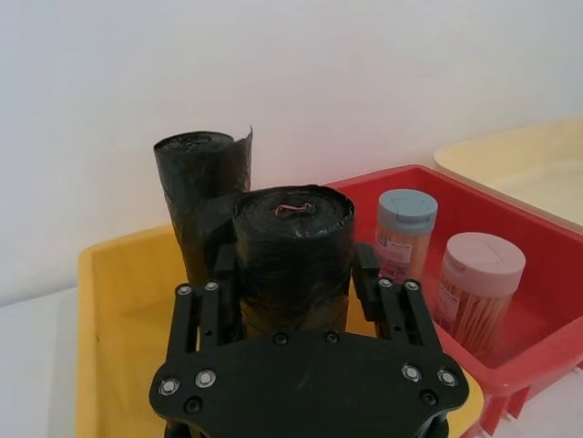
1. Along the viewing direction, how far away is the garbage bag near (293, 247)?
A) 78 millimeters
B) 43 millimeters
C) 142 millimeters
C
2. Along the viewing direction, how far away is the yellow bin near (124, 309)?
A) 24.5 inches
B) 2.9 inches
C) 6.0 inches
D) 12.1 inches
D
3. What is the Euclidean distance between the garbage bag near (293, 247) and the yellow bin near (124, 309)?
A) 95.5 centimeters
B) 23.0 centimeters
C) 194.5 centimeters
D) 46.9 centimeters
B
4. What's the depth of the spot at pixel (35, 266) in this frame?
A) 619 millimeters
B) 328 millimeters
B
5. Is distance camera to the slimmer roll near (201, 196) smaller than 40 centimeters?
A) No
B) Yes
B
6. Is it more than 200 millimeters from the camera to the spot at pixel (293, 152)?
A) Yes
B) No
A
